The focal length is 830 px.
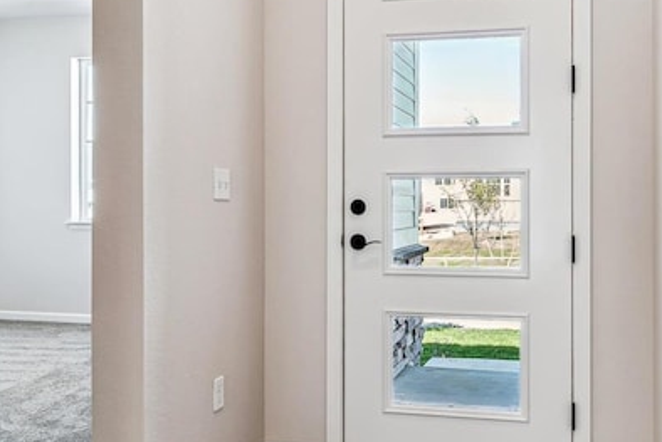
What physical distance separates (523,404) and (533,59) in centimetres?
124

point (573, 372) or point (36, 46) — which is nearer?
point (573, 372)

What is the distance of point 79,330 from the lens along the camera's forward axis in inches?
255

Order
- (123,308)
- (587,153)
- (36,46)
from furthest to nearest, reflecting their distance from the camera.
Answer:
(36,46)
(587,153)
(123,308)

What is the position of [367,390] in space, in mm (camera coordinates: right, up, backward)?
(136, -644, -3188)

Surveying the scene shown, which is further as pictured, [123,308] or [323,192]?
[323,192]

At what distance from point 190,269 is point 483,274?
112cm

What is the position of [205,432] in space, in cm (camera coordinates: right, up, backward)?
(-41, -68, -269)

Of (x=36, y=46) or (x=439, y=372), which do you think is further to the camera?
(x=36, y=46)

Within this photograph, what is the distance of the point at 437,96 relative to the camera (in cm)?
311

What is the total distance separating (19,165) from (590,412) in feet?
17.9

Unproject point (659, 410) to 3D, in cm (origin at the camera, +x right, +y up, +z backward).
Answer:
(106, -61, -276)

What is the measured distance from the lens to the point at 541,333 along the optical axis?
9.95 ft

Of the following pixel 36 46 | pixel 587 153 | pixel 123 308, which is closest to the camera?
pixel 123 308

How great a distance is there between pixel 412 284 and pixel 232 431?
85cm

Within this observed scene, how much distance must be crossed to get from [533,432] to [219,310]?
3.99 feet

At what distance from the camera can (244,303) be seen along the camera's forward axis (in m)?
3.06

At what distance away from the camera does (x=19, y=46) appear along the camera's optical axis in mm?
6941

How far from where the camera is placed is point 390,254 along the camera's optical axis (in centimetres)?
317

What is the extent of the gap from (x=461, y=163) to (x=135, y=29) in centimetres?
136

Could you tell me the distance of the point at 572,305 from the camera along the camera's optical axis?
3.00 metres

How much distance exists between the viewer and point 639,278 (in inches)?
115

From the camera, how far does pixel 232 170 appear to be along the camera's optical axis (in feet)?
9.65
